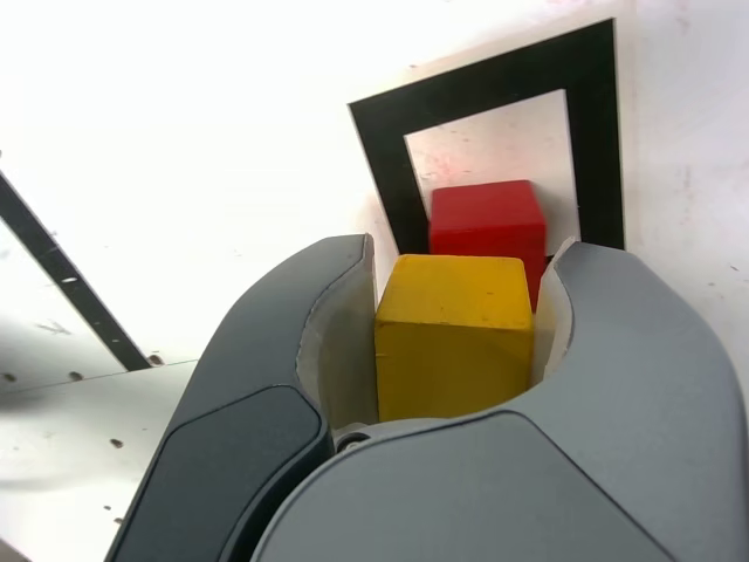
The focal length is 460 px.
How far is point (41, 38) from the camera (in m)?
0.180
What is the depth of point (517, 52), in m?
0.163
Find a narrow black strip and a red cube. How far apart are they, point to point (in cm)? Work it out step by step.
Narrow black strip: at (57, 274), depth ≈ 24.7 cm
Red cube: at (488, 223), depth ≈ 16.0 cm
Difference in the image plane ≈ 21.3 cm
Depth difference = 24.7 − 16.0 = 8.7 cm
Distance = √(difference in the image plane² + depth difference²) = √(21.3² + 8.7²) = 23.0 cm
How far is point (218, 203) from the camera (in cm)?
21.1
